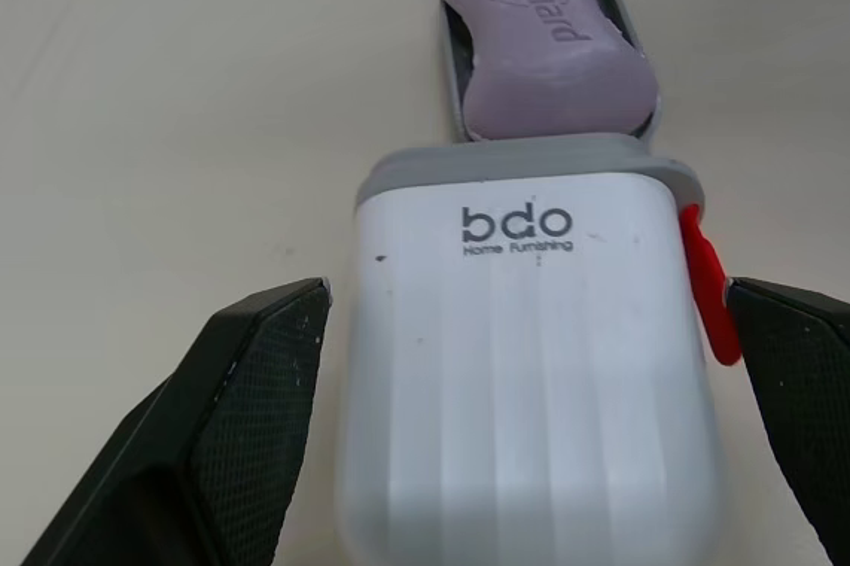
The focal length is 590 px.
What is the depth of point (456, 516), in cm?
7.8
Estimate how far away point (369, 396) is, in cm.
8.8
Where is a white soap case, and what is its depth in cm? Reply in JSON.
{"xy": [530, 385], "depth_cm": 8.7}
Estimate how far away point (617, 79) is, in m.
0.14
